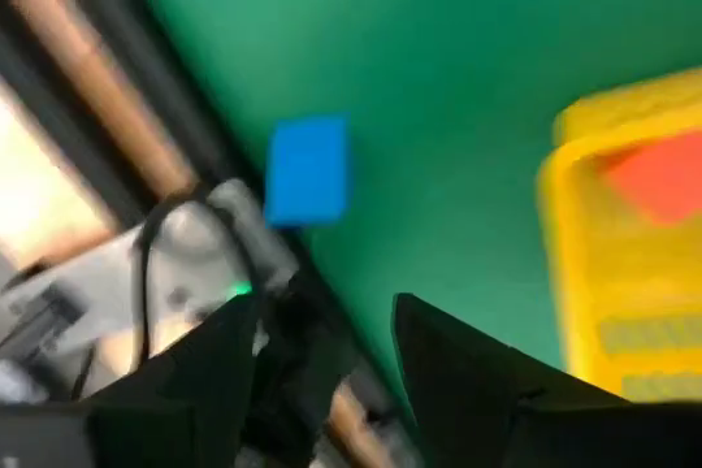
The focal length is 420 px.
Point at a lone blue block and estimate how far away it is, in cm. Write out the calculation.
Pixel: (306, 169)
Endpoints: (307, 117), (307, 225)
Size in the image = 225 - 117 = 108 px
Physical size ~ 4.0 cm
Depth = focal length * physical size / size in the image = 420 * 4.0 / 108 = 15.6 cm
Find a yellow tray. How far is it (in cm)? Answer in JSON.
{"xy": [635, 247], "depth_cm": 13.7}
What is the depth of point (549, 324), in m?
0.169
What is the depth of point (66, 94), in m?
0.155
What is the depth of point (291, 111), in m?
0.153
